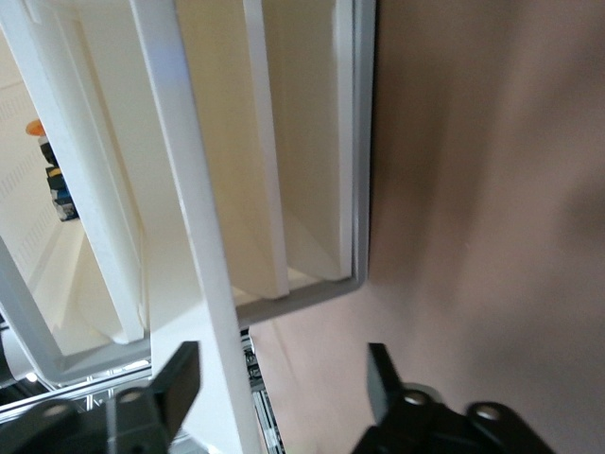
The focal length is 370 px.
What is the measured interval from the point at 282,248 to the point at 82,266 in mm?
233

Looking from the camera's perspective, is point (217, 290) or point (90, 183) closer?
point (217, 290)

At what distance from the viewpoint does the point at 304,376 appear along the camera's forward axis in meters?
0.721

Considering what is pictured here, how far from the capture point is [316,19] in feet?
0.894

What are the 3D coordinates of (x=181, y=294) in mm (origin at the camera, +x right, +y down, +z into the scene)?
(-123, 63, 363)

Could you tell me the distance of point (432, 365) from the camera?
291 mm

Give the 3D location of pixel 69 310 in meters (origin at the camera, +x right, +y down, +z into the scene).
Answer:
(-0.219, 0.074, 0.337)

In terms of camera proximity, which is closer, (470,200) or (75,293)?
(470,200)

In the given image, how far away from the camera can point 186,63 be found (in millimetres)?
121

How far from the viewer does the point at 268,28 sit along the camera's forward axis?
28.0cm

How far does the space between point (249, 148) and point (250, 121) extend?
2.8cm

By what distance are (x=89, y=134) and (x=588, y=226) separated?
1.049 feet

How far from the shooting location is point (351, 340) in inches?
17.57

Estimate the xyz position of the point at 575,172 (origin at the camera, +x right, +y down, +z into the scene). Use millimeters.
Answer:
(116, -25, 157)

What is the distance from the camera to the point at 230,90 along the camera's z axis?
299 mm

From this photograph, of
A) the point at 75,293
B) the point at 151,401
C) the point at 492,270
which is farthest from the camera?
the point at 75,293

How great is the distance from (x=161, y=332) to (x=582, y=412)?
29.6cm

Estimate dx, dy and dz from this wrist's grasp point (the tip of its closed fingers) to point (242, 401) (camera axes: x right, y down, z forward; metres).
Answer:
(-0.022, 0.026, 0.024)

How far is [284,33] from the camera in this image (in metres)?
0.284

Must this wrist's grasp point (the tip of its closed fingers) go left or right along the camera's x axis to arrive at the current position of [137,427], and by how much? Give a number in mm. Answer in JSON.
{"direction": "left", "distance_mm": 32}

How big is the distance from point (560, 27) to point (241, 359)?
0.202 metres

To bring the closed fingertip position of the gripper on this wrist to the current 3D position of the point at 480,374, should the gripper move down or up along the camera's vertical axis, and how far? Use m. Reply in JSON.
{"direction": "down", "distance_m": 0.032}

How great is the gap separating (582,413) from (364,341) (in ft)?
0.804

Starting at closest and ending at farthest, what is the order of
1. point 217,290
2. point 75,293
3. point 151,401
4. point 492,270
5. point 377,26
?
point 151,401, point 217,290, point 492,270, point 377,26, point 75,293

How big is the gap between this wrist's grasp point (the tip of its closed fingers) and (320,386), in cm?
49.7

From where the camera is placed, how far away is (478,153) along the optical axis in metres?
0.204
